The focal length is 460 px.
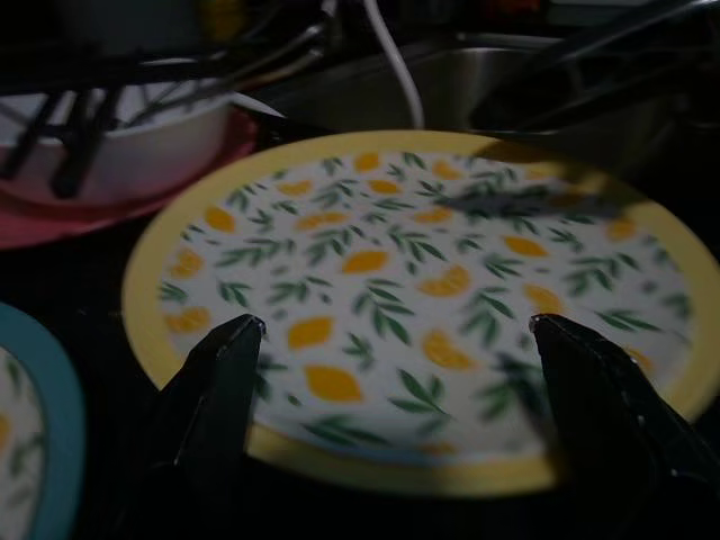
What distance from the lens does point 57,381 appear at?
128 mm

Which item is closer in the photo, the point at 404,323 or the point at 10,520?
the point at 10,520

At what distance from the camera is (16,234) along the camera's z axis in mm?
209

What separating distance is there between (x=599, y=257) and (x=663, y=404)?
0.108 metres

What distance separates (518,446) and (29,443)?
123 mm

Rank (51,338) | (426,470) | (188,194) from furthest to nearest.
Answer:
(188,194), (51,338), (426,470)

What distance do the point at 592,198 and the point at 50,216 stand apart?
0.253 m

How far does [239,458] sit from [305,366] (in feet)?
0.154

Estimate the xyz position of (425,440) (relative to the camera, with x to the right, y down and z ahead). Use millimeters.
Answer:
(15, 44, 114)

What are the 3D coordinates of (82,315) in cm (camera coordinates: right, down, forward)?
(-10.4, 1.8, 16.7)

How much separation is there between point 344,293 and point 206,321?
4.8cm

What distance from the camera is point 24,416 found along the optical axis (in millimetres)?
123

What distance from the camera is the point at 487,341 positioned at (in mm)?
143

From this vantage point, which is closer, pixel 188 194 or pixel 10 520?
pixel 10 520

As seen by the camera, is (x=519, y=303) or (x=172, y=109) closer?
(x=519, y=303)

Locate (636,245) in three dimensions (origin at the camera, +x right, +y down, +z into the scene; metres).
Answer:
(0.100, -0.008, 0.170)

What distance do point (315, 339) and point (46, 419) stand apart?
75 mm

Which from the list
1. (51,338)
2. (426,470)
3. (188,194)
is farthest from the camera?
(188,194)

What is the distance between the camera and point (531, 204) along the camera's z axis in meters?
0.208

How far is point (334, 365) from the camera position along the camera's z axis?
137 millimetres

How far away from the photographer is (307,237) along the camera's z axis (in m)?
0.199

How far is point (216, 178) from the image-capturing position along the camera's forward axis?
0.734ft

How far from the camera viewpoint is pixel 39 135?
0.682 ft
